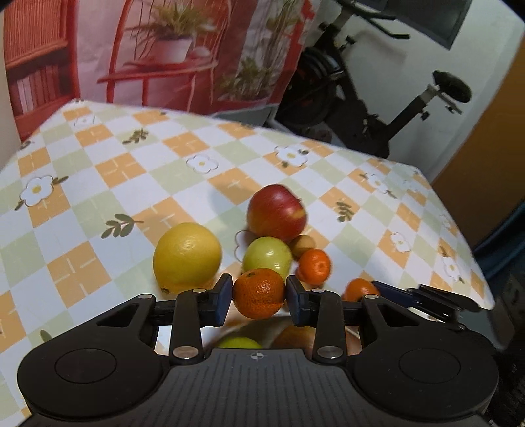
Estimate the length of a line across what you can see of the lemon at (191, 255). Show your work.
Physical size ≈ 5.8 cm
Endpoints: (152, 264), (222, 249)
Apparent size = √((222 − 152)² + (264 − 249)²) = 72 px
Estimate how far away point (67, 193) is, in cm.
23.0
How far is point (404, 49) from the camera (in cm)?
91.3
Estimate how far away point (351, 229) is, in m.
0.322
